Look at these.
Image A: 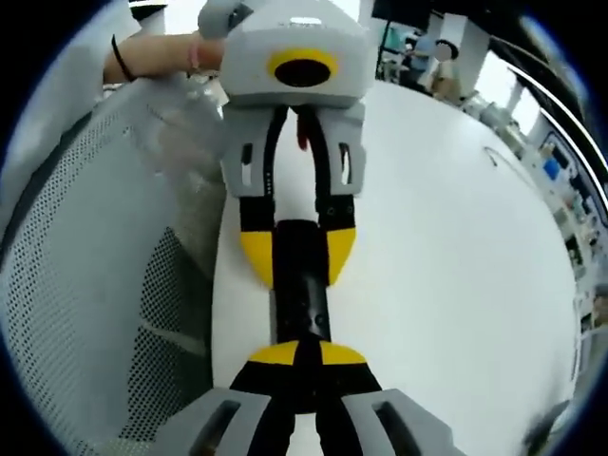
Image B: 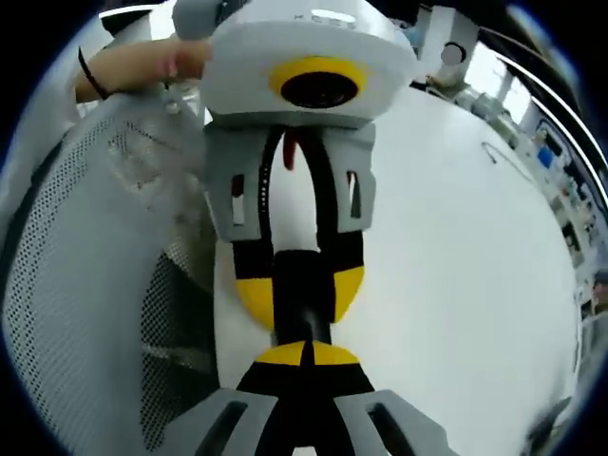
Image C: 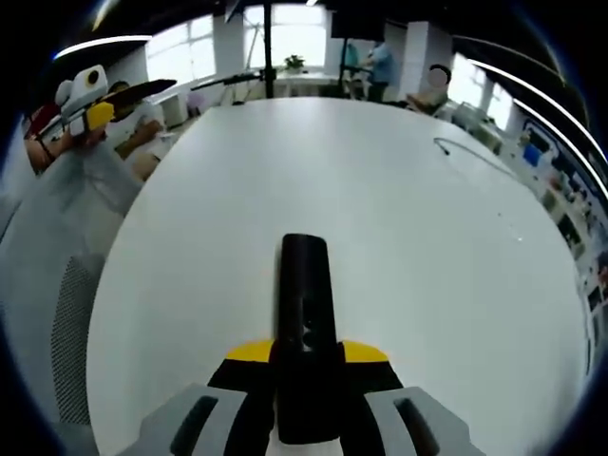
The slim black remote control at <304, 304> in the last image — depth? about 122 mm
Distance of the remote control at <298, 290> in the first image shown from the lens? about 136 mm
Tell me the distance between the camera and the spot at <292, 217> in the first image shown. about 191 mm
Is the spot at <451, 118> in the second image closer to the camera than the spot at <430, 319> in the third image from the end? no
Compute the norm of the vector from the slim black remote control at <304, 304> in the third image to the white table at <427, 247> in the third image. about 147 mm
